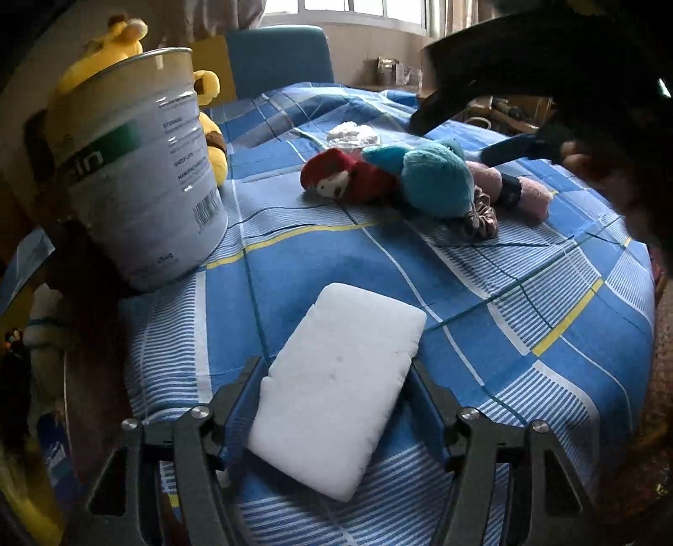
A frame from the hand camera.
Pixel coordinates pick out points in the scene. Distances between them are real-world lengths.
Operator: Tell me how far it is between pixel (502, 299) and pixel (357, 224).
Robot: 126 millimetres
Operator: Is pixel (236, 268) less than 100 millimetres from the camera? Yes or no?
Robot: No
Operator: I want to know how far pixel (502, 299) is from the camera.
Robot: 146 millimetres
